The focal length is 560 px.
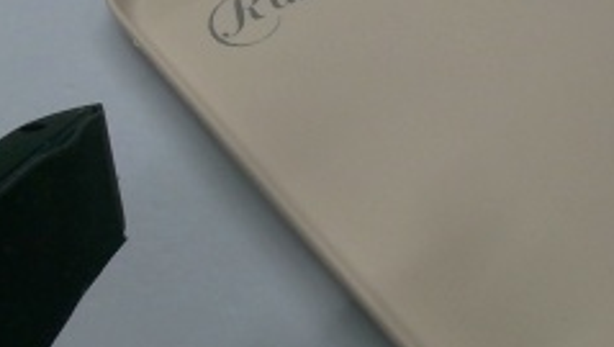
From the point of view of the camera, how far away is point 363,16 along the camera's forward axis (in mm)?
229

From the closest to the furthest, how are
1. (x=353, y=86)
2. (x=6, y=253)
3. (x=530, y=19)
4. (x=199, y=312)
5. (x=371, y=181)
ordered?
1. (x=6, y=253)
2. (x=199, y=312)
3. (x=371, y=181)
4. (x=353, y=86)
5. (x=530, y=19)

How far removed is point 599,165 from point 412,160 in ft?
0.213

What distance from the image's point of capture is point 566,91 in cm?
20.4

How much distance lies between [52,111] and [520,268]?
0.166 meters

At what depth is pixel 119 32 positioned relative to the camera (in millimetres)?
229

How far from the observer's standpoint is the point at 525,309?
0.156 m

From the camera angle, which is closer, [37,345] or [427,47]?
[37,345]

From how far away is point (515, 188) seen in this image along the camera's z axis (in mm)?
179

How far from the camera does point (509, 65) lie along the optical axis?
212 millimetres

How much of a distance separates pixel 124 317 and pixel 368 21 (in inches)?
5.68

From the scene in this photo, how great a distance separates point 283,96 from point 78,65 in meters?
0.080

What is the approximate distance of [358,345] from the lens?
154 mm

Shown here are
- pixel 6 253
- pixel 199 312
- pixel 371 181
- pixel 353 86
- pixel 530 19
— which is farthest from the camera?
pixel 530 19

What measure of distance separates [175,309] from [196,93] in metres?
0.080

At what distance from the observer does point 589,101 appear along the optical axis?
7.91 inches

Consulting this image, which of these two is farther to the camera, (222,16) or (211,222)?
(222,16)

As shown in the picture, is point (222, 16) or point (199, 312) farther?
point (222, 16)

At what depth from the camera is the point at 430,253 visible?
6.57 inches

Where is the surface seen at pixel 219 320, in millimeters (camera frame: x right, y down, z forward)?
(-24, 40, 159)

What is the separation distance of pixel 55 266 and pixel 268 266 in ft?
0.303

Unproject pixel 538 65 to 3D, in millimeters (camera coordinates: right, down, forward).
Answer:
(92, -43, 212)

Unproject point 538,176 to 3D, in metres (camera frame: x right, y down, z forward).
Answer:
(0.078, 0.001, 0.182)
